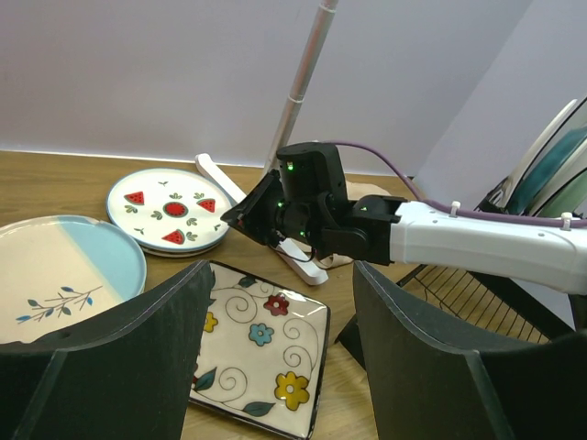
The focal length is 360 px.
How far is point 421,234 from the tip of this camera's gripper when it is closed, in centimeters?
24.9

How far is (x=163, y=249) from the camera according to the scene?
1.772 feet

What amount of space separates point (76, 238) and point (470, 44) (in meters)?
0.892

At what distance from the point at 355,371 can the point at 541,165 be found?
0.385 metres

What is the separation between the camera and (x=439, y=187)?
3.354 ft

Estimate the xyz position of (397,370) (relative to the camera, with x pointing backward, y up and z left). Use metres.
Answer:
(-0.086, -0.035, -0.024)

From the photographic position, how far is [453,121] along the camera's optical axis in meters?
0.978

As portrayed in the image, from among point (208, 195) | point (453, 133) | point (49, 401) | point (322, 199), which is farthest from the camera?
point (453, 133)

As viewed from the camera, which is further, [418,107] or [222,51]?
[418,107]

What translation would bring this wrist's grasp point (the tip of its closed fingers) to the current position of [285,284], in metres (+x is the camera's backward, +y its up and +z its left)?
(-0.454, -0.082, 0.011)

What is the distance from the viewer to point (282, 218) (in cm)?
46.8

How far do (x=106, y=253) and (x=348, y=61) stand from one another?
0.582 m

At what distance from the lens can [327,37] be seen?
68.6 cm

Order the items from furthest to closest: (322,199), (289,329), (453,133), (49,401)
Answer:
(453,133) > (289,329) > (322,199) > (49,401)

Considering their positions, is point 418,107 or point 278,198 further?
point 418,107

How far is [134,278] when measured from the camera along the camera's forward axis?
1.577 feet

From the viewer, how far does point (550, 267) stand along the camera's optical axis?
1.028ft

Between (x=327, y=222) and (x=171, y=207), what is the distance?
32.8cm

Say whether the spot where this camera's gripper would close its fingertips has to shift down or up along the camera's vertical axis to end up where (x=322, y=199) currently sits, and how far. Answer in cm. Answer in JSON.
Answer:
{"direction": "up", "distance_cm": 4.7}

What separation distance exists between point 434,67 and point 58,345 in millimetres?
929

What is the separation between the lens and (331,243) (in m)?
0.409

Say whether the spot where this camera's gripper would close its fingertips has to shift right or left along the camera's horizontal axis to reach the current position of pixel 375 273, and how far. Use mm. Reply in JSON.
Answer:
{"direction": "right", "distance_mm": 34}

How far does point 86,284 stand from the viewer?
0.452 meters

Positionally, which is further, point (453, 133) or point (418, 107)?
point (453, 133)

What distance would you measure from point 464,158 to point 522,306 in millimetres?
420

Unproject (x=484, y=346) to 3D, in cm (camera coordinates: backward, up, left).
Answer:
(-6.2, -2.1, -3.3)

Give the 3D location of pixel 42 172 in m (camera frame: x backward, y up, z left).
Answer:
(-0.601, 0.087, 0.428)
